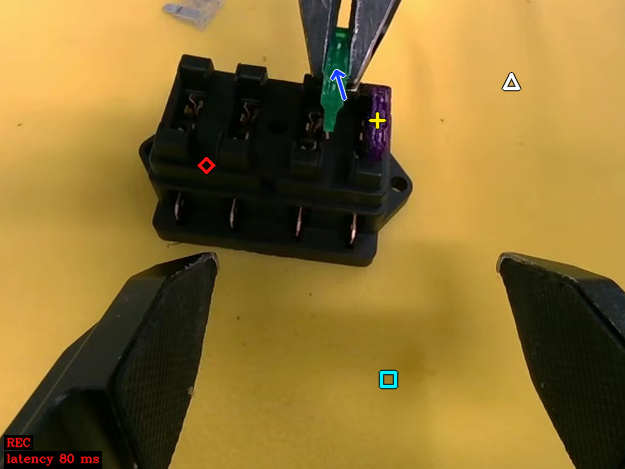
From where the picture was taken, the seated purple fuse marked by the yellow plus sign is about 11 centimetres away.
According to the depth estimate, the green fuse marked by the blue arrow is 9 centimetres from the camera.
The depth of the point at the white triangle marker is 17 centimetres.
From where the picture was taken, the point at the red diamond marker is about 11 centimetres away.
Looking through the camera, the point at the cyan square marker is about 12 centimetres away.
